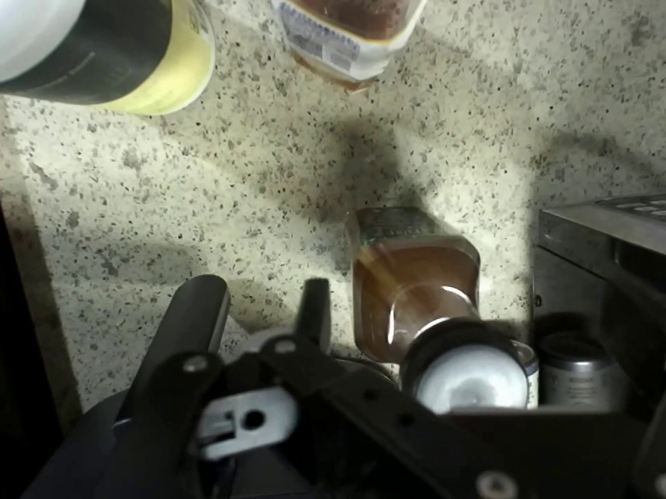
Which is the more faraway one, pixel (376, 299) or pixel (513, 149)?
pixel (513, 149)
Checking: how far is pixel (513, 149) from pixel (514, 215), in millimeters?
48 mm
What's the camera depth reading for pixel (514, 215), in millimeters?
364 mm
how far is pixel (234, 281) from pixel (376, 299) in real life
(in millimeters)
166 mm
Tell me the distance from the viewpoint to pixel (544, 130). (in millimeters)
351 mm
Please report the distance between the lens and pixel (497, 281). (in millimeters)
374 mm
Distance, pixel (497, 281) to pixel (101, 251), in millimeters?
282 mm
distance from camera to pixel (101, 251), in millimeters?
361 mm
